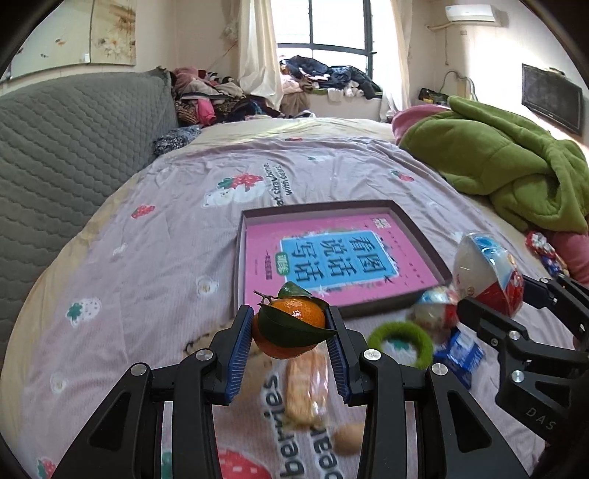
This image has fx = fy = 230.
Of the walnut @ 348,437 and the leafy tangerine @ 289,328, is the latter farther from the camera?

no

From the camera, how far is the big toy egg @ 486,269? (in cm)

around 9.9 cm

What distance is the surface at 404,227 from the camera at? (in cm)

around 38.7 cm

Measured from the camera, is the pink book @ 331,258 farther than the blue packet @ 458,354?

yes

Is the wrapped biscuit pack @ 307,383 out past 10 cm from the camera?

yes

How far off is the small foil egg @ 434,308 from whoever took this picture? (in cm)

around 21.7 cm

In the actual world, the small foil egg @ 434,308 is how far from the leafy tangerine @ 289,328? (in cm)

around 20.7 cm

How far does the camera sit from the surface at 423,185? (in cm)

around 53.7 cm

